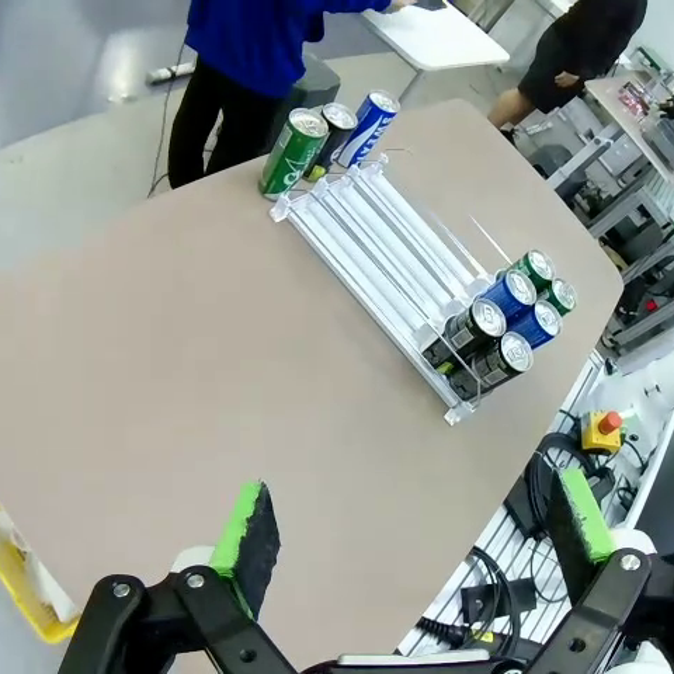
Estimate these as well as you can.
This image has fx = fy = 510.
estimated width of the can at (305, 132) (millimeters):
52
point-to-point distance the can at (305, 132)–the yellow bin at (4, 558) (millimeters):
1199
